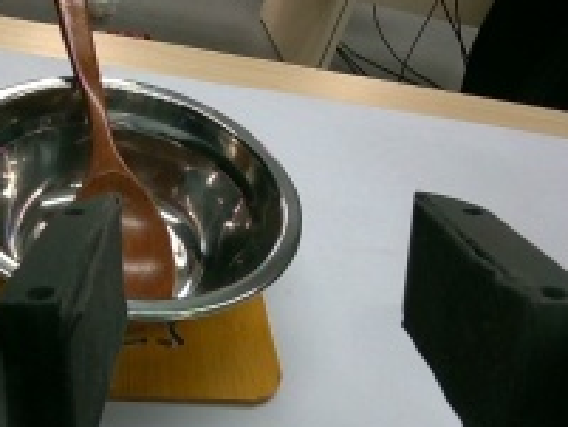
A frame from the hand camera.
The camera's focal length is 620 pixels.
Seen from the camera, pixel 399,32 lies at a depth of 258.0 cm.
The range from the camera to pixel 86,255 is 8.0 cm.
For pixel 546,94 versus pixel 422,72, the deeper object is pixel 422,72.
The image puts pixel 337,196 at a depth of 35.3 cm.
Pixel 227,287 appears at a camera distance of 20.0 cm.
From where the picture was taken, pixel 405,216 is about 36.0 cm away.
